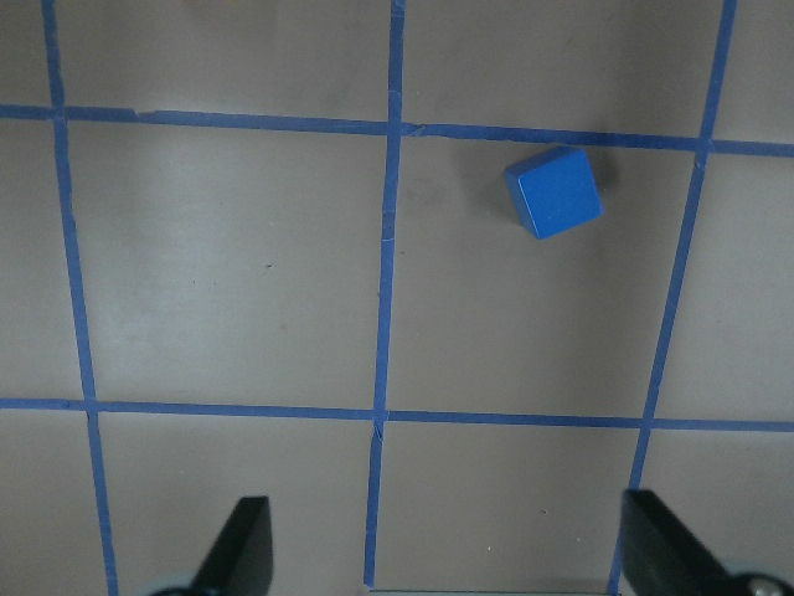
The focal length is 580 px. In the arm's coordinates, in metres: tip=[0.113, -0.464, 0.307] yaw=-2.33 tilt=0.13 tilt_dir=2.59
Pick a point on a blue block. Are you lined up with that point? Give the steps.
Blue block: pixel (552, 185)
Where the gripper would land: (404, 278)
Error right in the image ≈ 0.101 m
Error up in the image ≈ 0.074 m
Image right, in the arm's axes = (cos(yaw), sin(yaw)) = (cos(-2.33), sin(-2.33)) = (-0.688, -0.725)
Image up, in the arm's axes = (-sin(yaw), cos(yaw)) = (0.725, -0.688)
Move = error right × image right + error up × image up = 0.101 × (-0.688, -0.725) + 0.074 × (0.725, -0.688) = (-0.016, -0.124) m
Target = tip + move = (0.113, -0.464) + (-0.016, -0.124) = (0.097, -0.588) m
Length of the move = √((-0.016)² + (-0.124)²) = 0.125 m
Lined up (within 0.02 m)? 0.125 ≥ 0.02, so no
